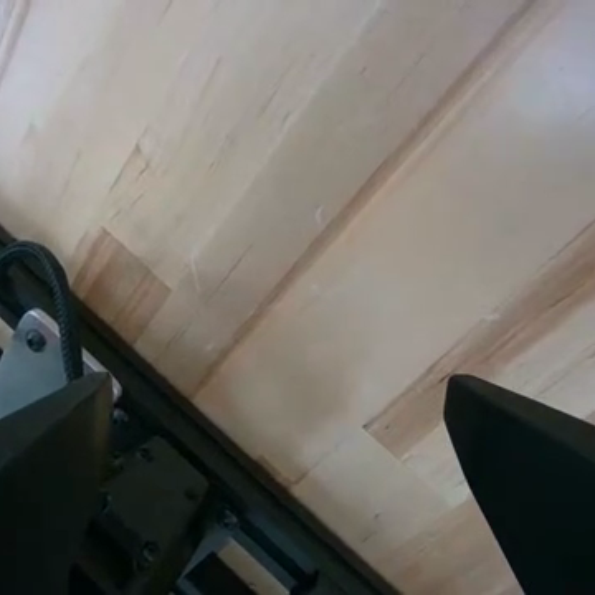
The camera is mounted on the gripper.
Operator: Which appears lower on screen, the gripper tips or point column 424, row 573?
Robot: point column 424, row 573
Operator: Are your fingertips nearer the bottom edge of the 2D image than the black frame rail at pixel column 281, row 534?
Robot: no
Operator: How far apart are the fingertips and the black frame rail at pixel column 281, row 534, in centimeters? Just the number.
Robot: 11.8
